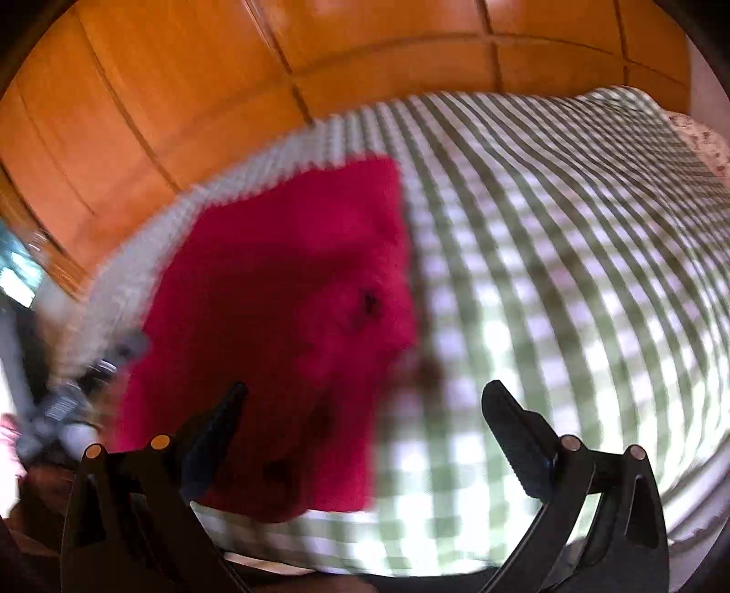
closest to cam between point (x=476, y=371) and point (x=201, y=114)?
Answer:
point (x=476, y=371)
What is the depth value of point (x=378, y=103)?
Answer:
417mm
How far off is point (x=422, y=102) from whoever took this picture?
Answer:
363mm
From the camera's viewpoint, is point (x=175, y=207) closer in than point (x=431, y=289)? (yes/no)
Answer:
no
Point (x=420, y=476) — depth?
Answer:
119mm
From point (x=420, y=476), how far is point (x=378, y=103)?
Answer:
541mm
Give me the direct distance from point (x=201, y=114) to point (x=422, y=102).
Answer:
440mm
